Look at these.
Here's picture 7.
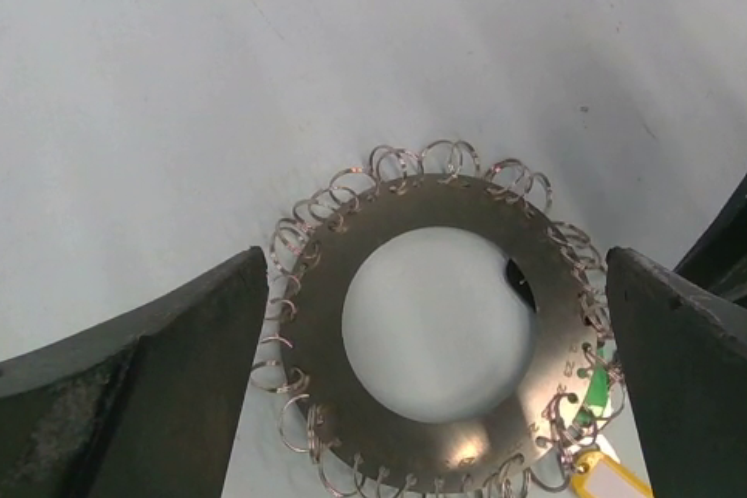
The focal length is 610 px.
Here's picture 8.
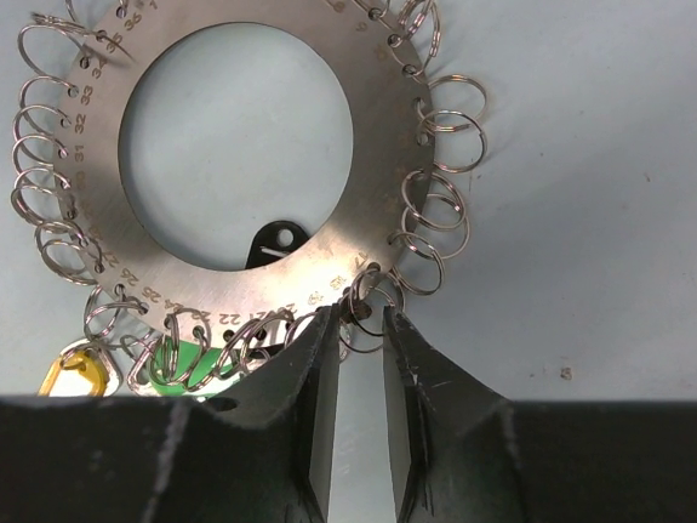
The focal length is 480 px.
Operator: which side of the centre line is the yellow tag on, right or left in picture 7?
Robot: right
